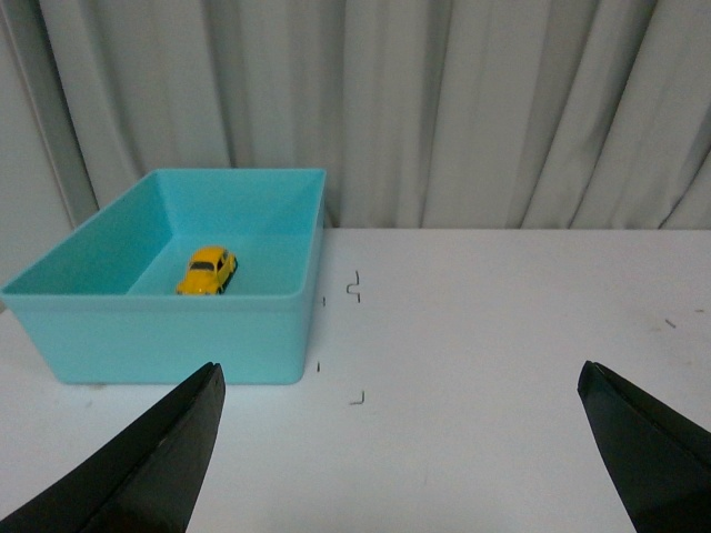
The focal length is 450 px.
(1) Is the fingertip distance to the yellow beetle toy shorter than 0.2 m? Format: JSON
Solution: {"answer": false}
